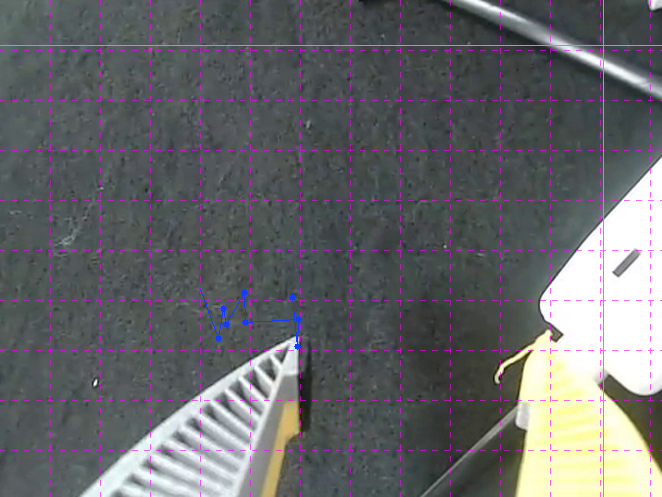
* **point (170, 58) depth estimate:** 20.4 centimetres.
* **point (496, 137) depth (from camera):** 15.3 centimetres.
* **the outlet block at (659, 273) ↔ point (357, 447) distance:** 8.2 centimetres.
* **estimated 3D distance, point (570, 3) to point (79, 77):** 16.7 centimetres.
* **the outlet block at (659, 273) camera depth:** 11.2 centimetres.
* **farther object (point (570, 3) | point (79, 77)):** Point (79, 77).
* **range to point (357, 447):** 15.0 centimetres.
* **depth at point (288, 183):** 17.5 centimetres.
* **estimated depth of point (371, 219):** 16.2 centimetres.
